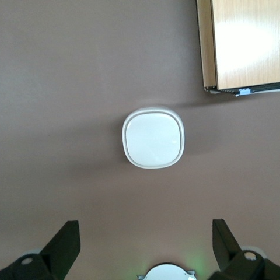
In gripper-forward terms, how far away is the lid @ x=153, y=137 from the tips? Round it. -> 0.33 meters forward.
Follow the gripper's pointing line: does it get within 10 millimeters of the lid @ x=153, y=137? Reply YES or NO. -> NO
